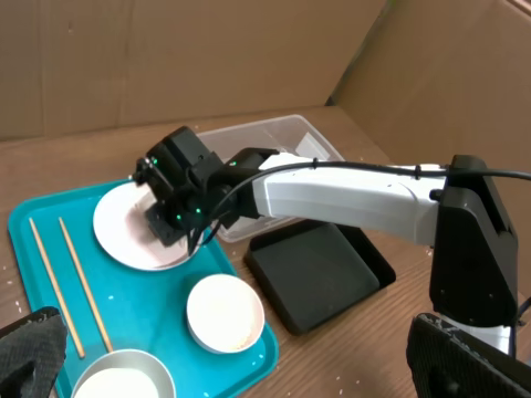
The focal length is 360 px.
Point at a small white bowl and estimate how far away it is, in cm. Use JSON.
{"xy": [226, 309], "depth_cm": 56.3}
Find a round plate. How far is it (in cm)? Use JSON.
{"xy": [129, 242], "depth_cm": 59.6}
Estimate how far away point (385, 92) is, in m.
1.001
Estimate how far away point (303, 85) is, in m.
0.986
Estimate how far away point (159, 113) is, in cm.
80.3
